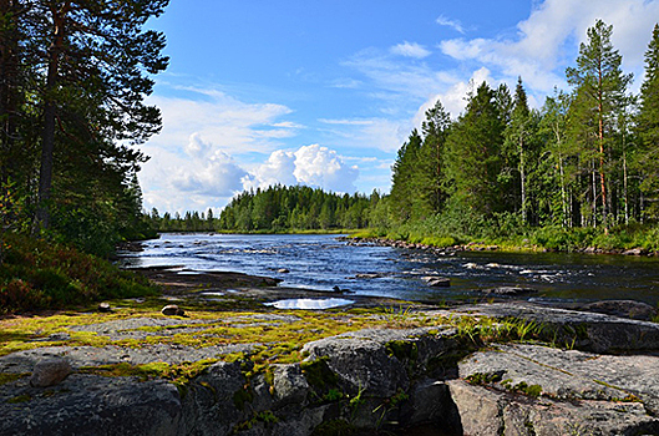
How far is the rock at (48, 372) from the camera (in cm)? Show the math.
Edge pixels: (30, 376), (72, 368)
Physical size ≈ 33.1 cm
Size in pixels = √((72 - 30)² + (376 - 368)²) = 43 px
Focal length ≈ 380 px
Depth = focal length · physical size / size in pixels = 380 · 33.1 / 43 = 292.5 cm
